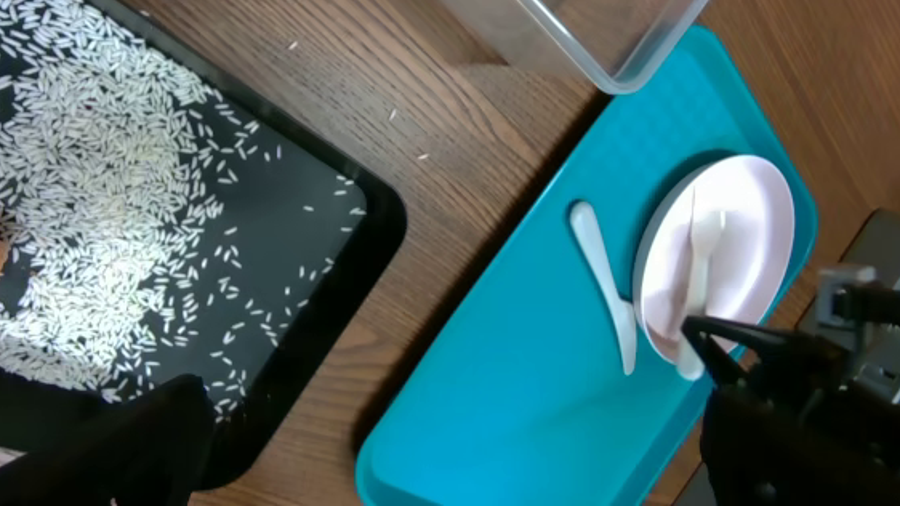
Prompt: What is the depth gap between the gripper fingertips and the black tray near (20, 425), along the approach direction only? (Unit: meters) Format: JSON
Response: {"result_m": 0.096}

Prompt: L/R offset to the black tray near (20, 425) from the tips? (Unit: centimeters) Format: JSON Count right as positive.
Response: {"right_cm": -19.7}

